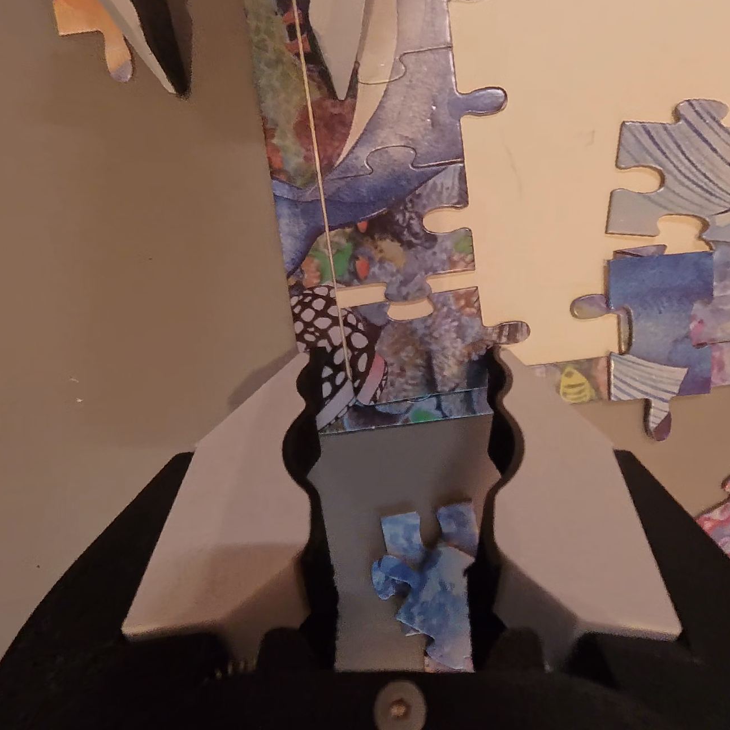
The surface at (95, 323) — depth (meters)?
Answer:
0.167 m or so.
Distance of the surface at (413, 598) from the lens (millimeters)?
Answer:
I'd say 159 mm.
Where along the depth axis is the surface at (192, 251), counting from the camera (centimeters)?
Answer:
16.2 cm from the camera.
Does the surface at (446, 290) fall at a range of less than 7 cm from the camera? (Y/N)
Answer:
N
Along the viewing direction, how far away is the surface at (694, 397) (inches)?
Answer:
Roughly 5.8 in.
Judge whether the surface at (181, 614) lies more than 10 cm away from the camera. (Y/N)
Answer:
N
